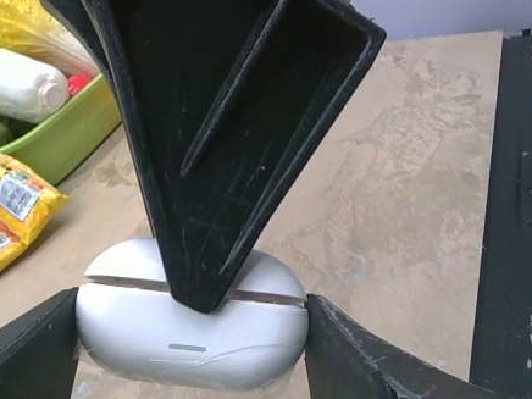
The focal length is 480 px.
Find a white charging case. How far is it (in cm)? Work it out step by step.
Location: (144, 337)
Edge pixels: (77, 302), (306, 328)
Size in pixels = sqrt((306 - 77)^2 + (328 - 302)^2) = 230 px
True size: about 6.3 cm
Depth = focal length * true size / size in pixels = 480 * 6.3 / 230 = 13.1 cm
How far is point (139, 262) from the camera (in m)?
0.13
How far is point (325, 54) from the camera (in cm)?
11.0
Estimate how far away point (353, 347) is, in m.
0.10
